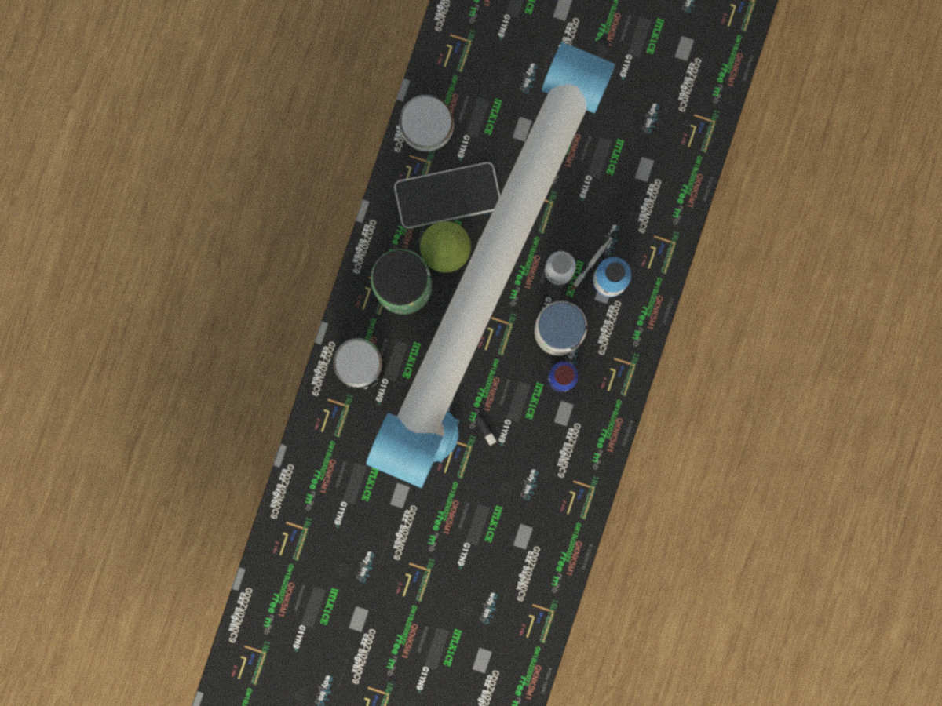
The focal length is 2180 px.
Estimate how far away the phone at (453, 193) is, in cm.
343.2
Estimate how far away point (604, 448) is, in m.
3.404
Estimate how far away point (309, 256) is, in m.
4.372
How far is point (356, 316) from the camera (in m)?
3.416
